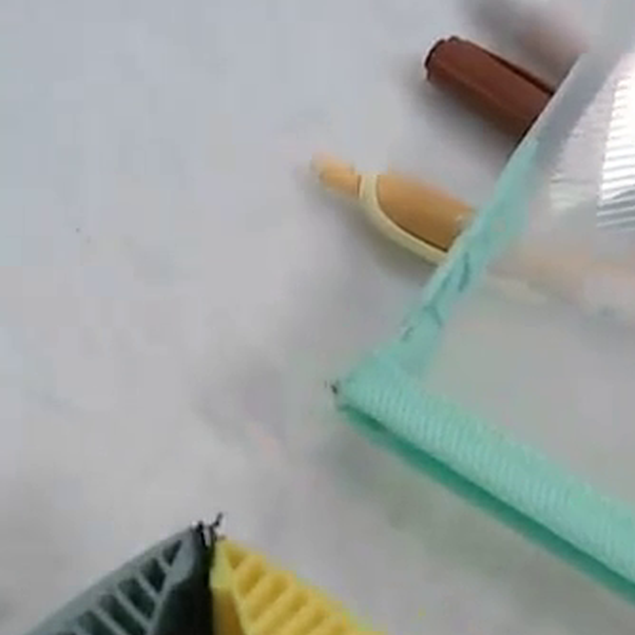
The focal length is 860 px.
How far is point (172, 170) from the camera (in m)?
0.20
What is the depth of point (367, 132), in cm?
20.1
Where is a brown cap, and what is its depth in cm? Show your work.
Pixel: (491, 82)
Endpoints: (431, 46), (537, 117)
Size in the image = √((537 - 431)² + (117 - 46)²) = 128 px
Physical size ≈ 2.9 cm
Depth = focal length × physical size / size in the image = 860 × 2.9 / 128 = 19.5 cm
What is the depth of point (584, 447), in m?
0.18
